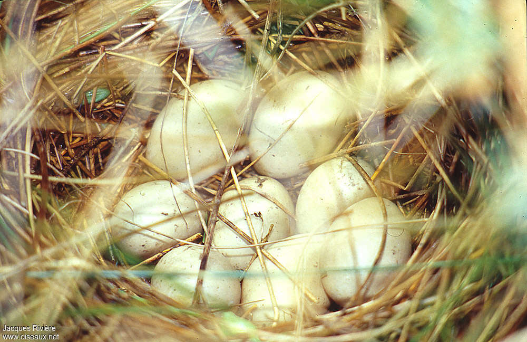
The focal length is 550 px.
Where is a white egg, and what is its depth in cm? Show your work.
Pixel: (363, 249)
Endpoints: (333, 298), (393, 203)
Size in pixels = √((393 - 333)² + (298 - 203)²) = 112 px
Real size ≈ 4.0 cm
Distance from the camera = focal length × real size / size in pixels = 550 × 4.0 / 112 = 19.6 cm
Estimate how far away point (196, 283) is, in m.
0.201
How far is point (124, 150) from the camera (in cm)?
24.6
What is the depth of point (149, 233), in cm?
22.0
